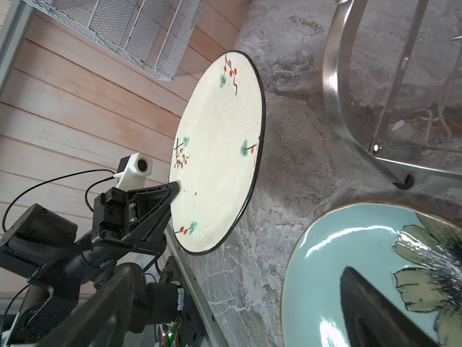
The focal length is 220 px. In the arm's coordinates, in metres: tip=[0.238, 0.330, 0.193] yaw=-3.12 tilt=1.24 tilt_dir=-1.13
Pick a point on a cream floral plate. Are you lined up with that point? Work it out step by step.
Cream floral plate: pixel (446, 279)
Where the gripper would land if lowered vertically: (395, 297)
Error right in the image ≈ 0.040 m
Error up in the image ≈ 0.009 m
Image right, in the arm's axes = (cos(yaw), sin(yaw)) = (cos(-3.12), sin(-3.12)) = (-1.000, -0.022)
Image up, in the arm's axes = (-sin(yaw), cos(yaw)) = (0.022, -1.000)
Move = error right × image right + error up × image up = 0.040 × (-1.000, -0.022) + 0.009 × (0.022, -1.000) = (-0.040, -0.010) m
New position = tip + move = (0.238, 0.330) + (-0.040, -0.010) = (0.198, 0.320) m
Length of the move = √((-0.040)² + (-0.010)²) = 0.041 m
Lined up (within 0.02 m)? 0.041 ≥ 0.02, so no
